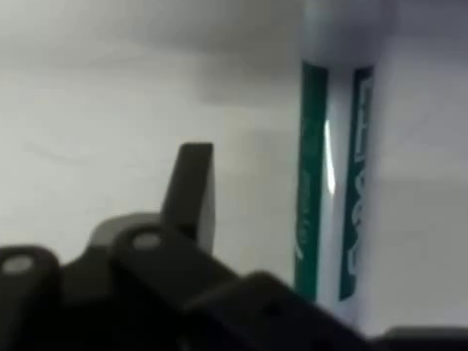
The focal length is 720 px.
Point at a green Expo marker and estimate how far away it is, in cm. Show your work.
Pixel: (343, 24)
Edge pixels: (299, 152), (369, 158)
Span in pixels = √((369 - 299)² + (158 - 152)²) = 70 px
Actual span ≈ 2.0 cm
Distance from the camera = focal length × actual span / span in pixels = 720 × 2.0 / 70 = 20.6 cm
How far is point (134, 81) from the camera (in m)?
0.19
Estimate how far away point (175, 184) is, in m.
0.14
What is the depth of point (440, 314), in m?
0.22
